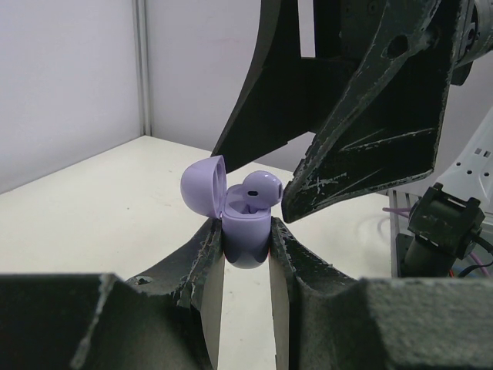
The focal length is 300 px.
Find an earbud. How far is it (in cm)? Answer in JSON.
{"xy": [260, 188], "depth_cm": 12.7}
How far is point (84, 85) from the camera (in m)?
0.706
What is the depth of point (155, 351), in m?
0.053
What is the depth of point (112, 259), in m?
0.448
